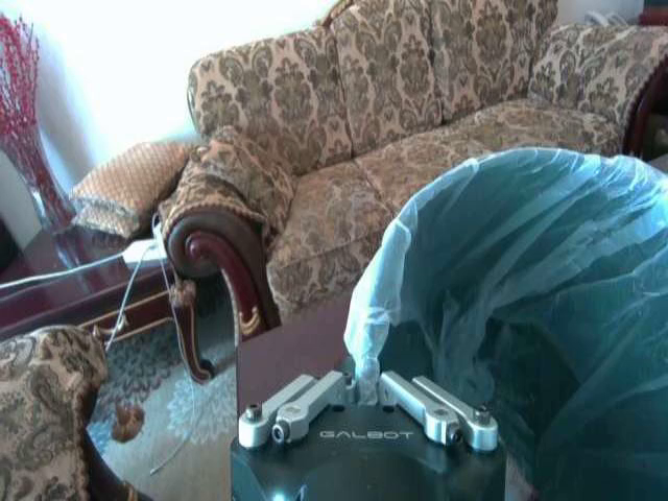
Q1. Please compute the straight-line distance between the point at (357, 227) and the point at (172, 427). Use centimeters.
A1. 101.5cm

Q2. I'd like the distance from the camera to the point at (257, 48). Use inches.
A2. 64.5in

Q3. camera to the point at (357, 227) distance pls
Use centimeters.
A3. 134.9cm

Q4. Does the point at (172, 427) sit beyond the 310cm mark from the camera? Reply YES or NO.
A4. NO

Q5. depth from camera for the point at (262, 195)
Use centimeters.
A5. 137.6cm

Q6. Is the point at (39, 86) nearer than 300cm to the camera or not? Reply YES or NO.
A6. YES

